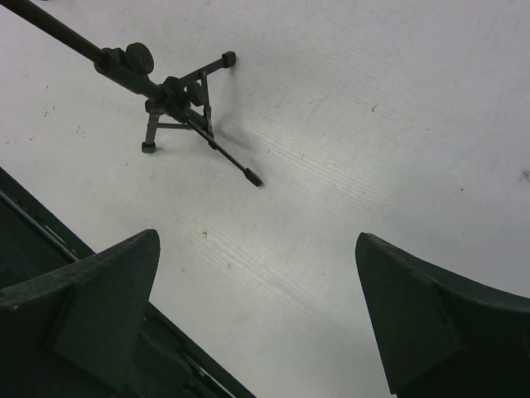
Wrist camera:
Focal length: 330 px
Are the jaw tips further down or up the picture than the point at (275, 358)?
In the picture, the jaw tips appear further up.
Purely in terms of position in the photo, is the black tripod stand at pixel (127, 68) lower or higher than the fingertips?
The black tripod stand at pixel (127, 68) is higher in the photo.
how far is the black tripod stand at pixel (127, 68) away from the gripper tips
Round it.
0.16 m from the fingertips.
